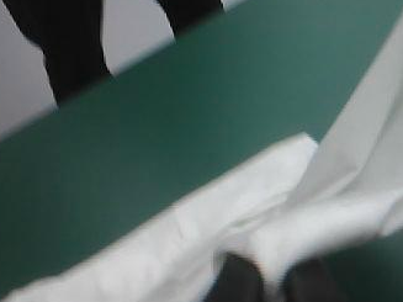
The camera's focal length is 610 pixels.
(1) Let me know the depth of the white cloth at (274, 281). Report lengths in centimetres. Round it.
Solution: 11
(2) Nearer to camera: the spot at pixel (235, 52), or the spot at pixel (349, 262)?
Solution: spot at pixel (349, 262)
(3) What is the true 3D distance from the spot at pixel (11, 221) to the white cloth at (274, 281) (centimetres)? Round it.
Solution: 60
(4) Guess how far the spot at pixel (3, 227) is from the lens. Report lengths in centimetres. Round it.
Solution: 67
